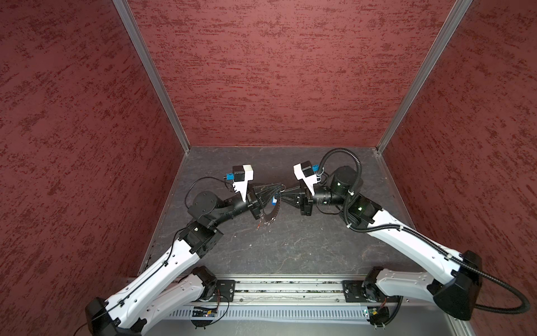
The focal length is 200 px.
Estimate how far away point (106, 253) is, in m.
0.68
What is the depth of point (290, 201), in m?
0.58
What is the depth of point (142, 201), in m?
0.86
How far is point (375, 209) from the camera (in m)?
0.53
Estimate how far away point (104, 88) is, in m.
0.67
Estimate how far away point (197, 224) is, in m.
0.52
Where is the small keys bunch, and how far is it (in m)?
(282, 217), 0.952 m
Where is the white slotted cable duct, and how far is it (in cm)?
(197, 314), 73.5 cm
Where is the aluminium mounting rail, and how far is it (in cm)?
(262, 290), 77.0 cm
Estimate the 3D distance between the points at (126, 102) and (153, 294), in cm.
68.1
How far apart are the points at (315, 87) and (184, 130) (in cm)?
76.9
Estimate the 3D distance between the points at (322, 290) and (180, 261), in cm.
56.4
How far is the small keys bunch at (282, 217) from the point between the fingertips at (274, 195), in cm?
39.9
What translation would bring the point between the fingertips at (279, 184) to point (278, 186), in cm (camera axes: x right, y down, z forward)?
-0.4, 0.4, -0.3
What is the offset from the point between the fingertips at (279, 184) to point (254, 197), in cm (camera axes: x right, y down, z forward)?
-6.6, 2.6, -5.3
